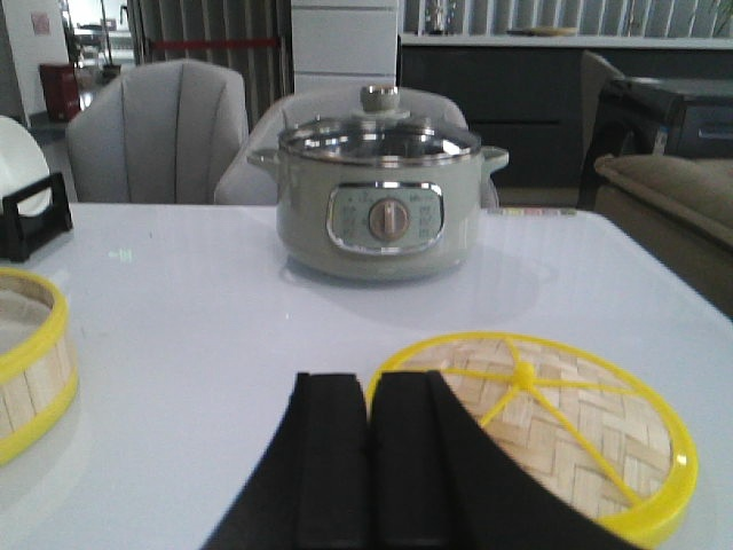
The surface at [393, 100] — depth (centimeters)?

64.4 cm

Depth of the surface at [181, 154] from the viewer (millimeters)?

1485 mm

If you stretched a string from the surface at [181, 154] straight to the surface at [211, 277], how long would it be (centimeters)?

94.2 cm

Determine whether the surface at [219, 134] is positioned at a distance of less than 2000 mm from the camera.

Yes

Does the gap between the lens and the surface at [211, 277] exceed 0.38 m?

Yes

